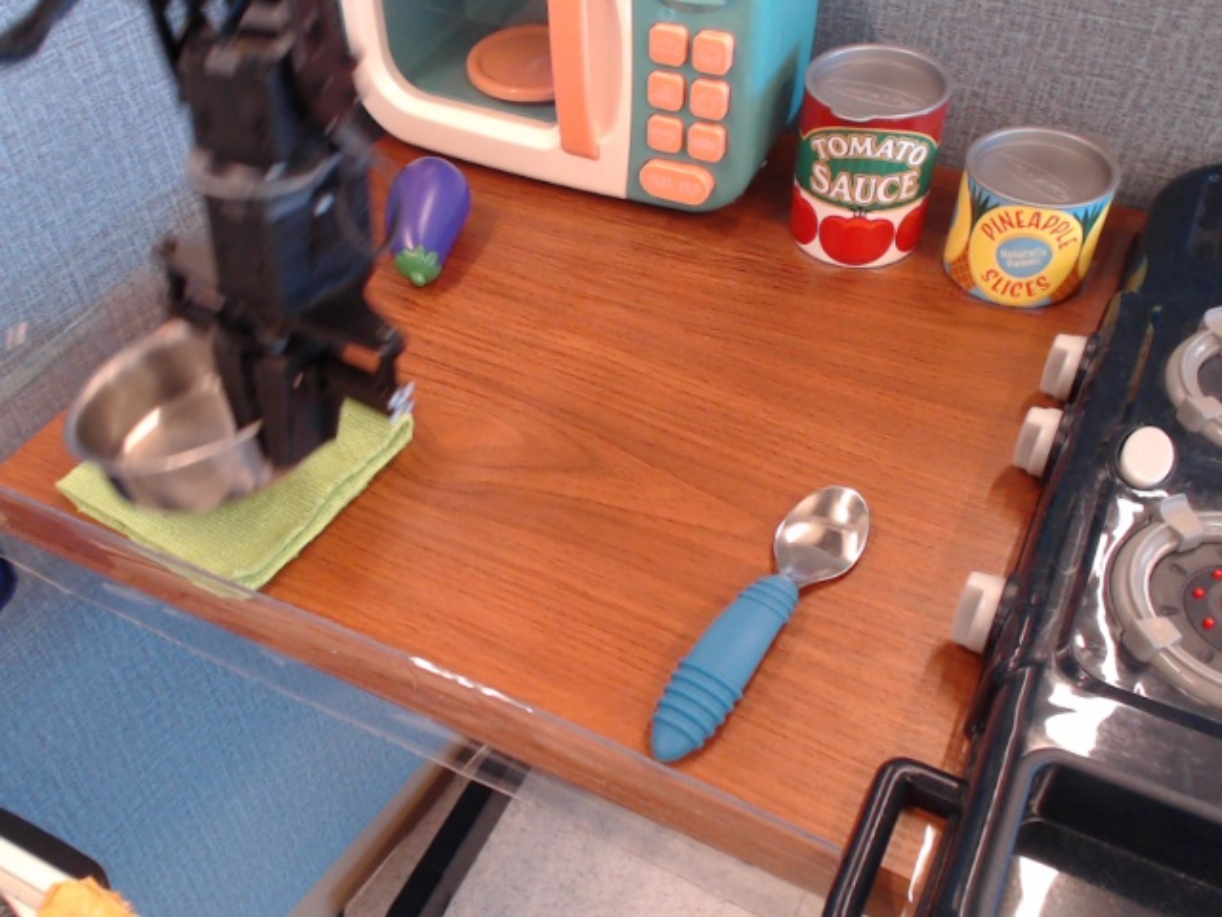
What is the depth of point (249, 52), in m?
0.315
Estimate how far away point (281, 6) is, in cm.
34.4
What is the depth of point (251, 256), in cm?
35.2
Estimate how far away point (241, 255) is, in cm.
35.4
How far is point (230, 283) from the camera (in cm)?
36.4
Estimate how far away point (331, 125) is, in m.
0.338
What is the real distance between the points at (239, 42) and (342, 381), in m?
0.104
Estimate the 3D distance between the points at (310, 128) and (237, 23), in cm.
3.4
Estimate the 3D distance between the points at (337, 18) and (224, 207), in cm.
6.5
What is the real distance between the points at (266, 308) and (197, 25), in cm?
8.3
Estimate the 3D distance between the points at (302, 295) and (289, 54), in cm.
7.5
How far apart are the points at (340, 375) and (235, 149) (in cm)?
7.5
